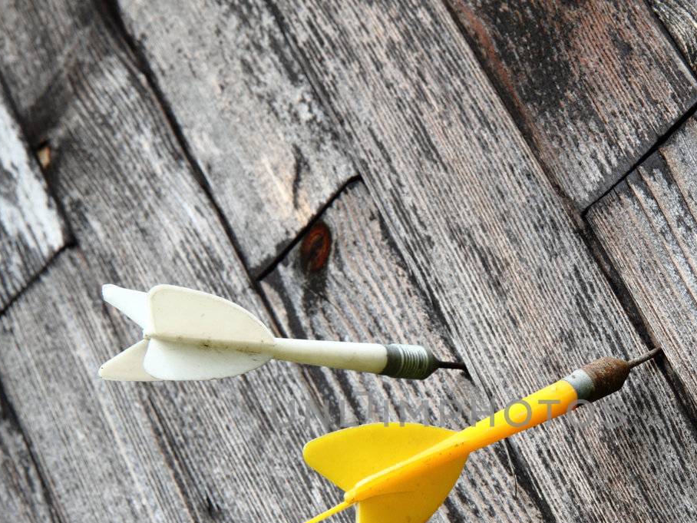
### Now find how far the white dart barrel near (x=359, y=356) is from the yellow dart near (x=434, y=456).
3.8 cm

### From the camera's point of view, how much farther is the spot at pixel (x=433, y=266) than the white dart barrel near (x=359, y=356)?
8.7 cm

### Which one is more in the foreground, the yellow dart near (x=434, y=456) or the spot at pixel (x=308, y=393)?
The yellow dart near (x=434, y=456)

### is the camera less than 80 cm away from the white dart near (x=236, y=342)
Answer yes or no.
Yes

